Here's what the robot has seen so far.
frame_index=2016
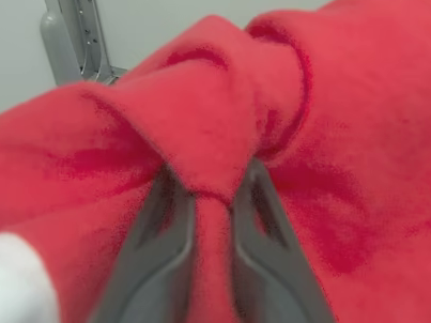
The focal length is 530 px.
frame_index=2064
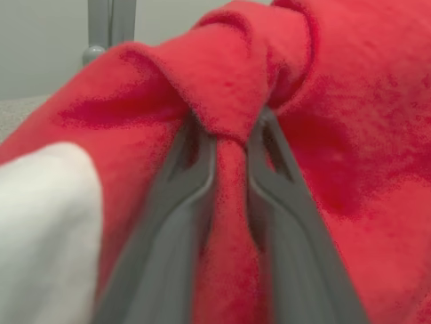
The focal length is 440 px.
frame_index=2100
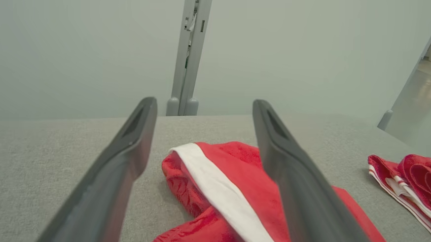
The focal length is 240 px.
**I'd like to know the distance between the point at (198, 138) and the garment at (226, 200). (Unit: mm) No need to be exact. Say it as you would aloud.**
One hundred seventy-seven millimetres

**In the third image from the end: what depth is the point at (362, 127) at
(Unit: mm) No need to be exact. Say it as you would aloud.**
One hundred four millimetres

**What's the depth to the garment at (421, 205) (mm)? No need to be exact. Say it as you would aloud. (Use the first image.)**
One hundred thirteen millimetres

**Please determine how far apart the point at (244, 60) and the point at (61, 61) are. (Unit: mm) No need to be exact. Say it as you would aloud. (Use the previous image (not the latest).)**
Six hundred fifty-four millimetres

